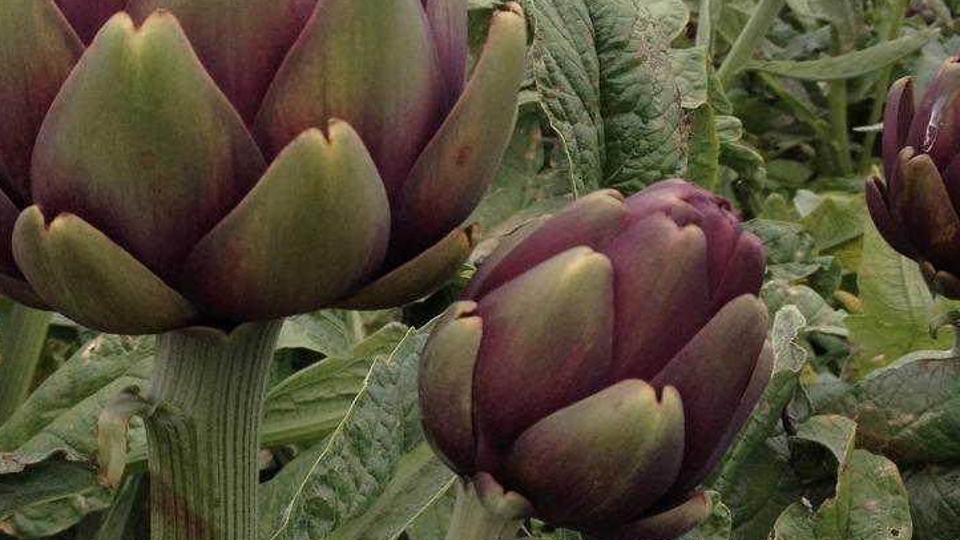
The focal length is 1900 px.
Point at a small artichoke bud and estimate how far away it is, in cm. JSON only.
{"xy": [605, 361], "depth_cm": 35.8}
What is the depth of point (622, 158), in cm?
46.5
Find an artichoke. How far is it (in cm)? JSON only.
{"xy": [205, 65], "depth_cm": 35.3}
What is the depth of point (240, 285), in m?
0.352
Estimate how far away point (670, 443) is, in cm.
35.4
